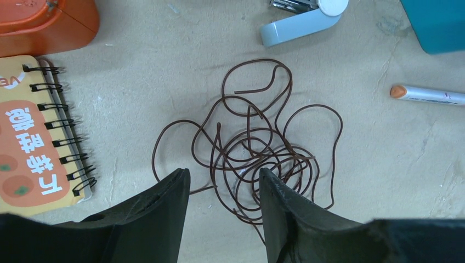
toward the orange tray at <47, 27>, the camera-relative depth direction for the stapler: closer
With respect to the stapler, the orange tray at <47, 27> is positioned to the left in the frame.
Considering only the image's vertical axis, the way the spiral notebook lies from the stapler is down.
Along the image's vertical axis, the orange tray at <47, 27> is displaced from the spiral notebook in this direction: up.
To align with the gripper, the spiral notebook must be shifted in the image frame to the right.
